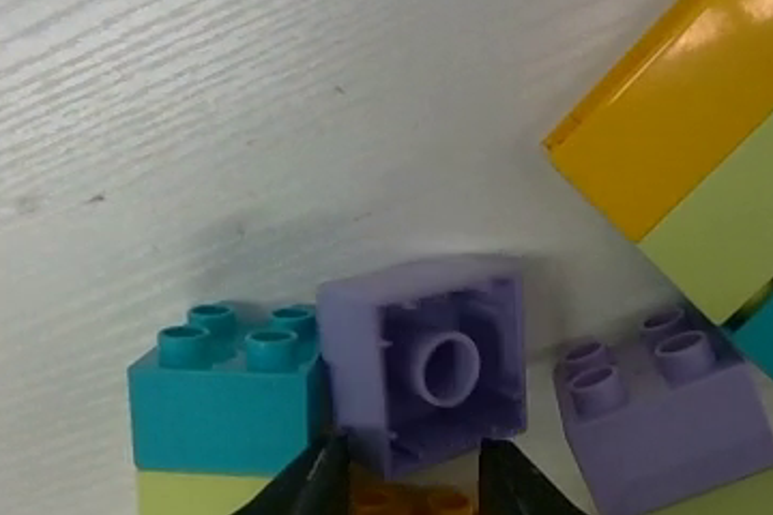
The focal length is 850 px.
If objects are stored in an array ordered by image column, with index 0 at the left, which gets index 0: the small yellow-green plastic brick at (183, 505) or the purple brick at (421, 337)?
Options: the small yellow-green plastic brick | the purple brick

the small yellow-green plastic brick

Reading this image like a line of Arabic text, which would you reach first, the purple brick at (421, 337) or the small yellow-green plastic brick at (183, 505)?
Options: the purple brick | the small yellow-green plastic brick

the purple brick

